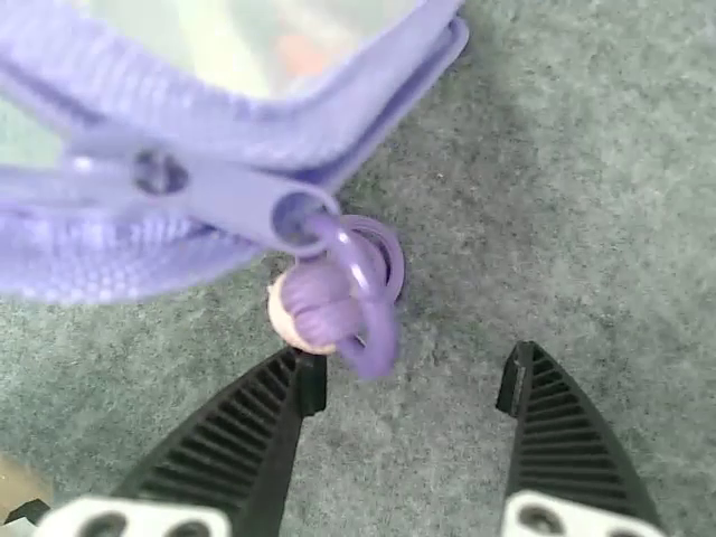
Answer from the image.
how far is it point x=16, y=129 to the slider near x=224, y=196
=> I get 194 millimetres.
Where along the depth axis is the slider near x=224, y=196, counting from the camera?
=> Estimated at 99 millimetres.
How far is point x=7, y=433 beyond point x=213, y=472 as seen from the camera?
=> It's 120 millimetres farther away.
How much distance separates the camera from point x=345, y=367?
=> Estimated at 196 millimetres.
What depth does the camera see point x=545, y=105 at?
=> Estimated at 207 millimetres.
